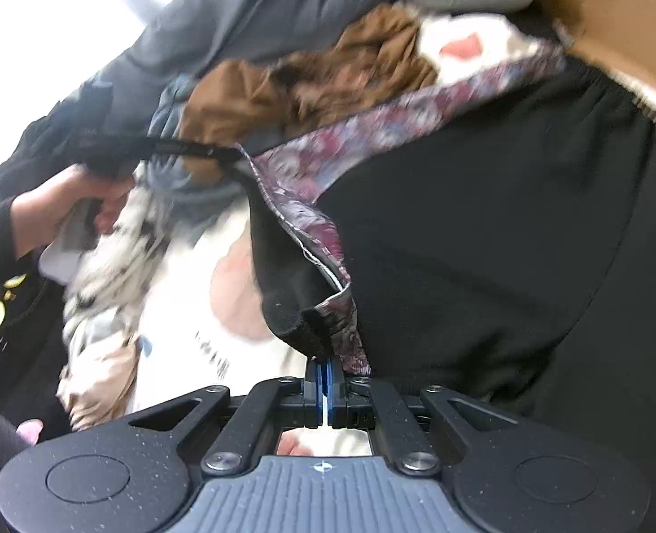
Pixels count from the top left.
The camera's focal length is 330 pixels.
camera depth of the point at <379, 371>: 10.4 inches
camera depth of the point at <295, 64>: 19.0 inches
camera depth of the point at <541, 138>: 11.5 inches
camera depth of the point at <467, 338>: 9.4 inches
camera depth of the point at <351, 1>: 20.0 inches
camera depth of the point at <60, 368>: 18.8 inches
